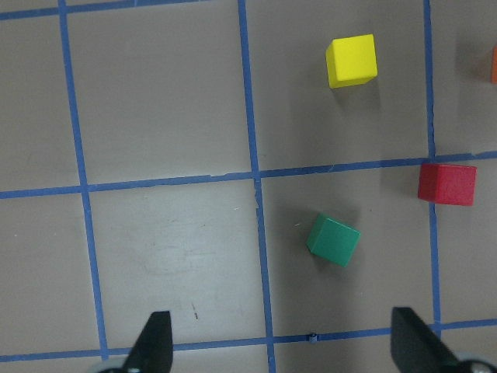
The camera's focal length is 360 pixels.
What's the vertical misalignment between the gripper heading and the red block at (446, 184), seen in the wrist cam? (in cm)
3.1 up
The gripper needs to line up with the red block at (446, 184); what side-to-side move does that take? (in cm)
23.1 to the right
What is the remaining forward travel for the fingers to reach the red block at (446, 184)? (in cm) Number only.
29.0
